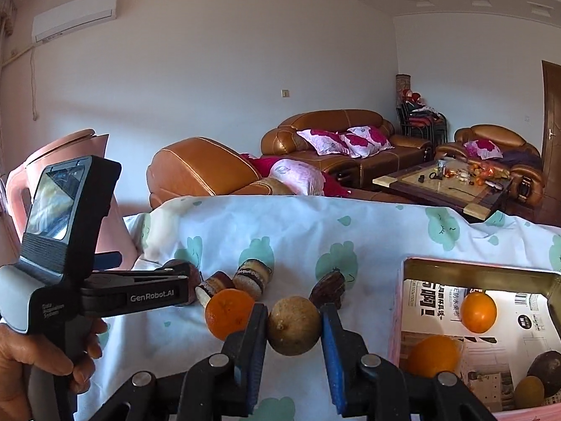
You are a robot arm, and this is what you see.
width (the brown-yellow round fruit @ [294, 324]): 2.4 centimetres.
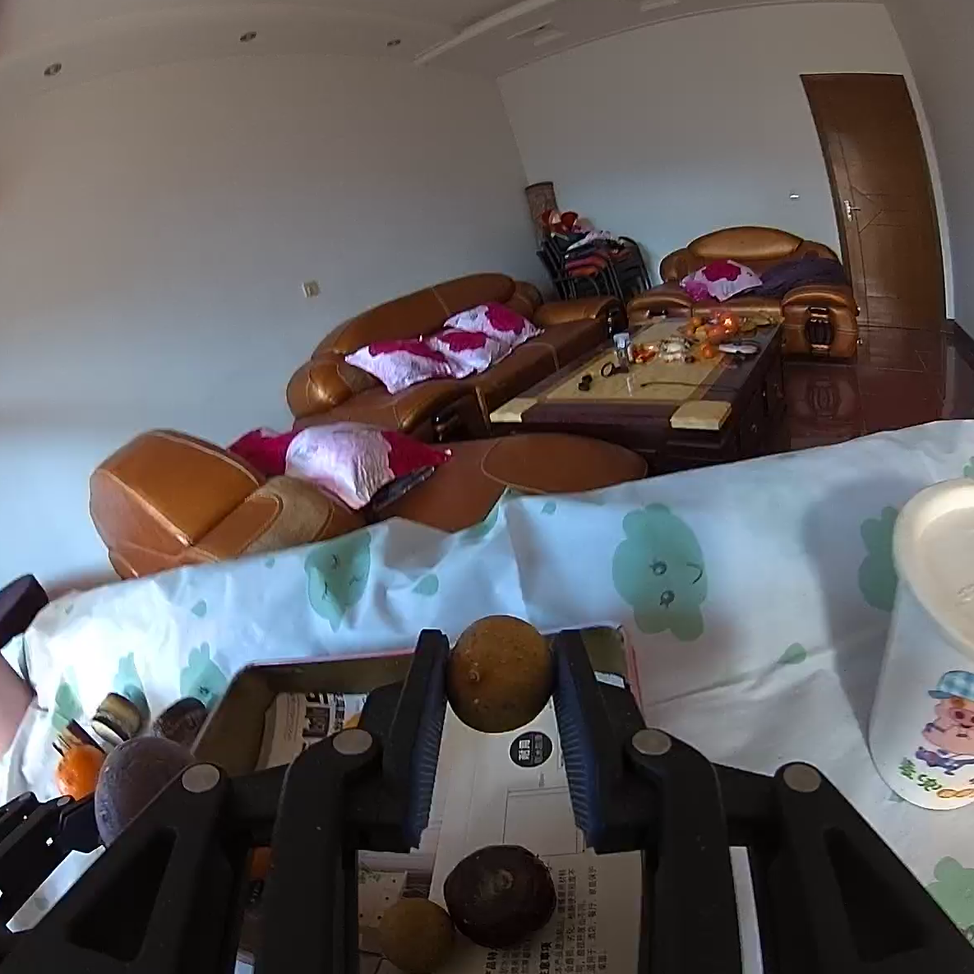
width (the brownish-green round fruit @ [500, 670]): 2.3 centimetres.
